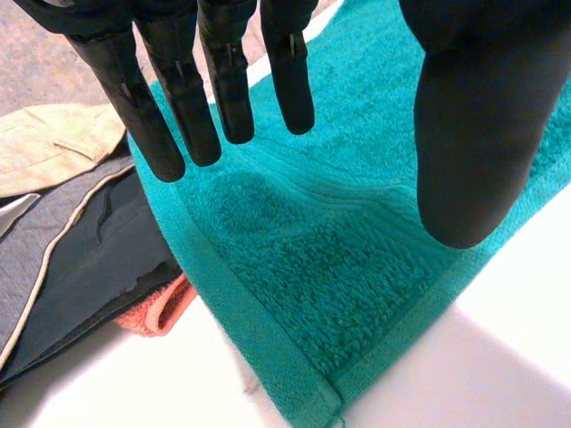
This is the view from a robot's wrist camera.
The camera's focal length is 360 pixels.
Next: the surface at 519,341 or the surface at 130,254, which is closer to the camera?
The surface at 519,341.
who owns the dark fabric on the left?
can't tell from the photo
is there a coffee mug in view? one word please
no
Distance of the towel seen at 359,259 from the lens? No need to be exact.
17 cm.
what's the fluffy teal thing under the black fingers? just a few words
a teal towel
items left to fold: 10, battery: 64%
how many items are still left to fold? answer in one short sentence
there are 10 items left to fold.
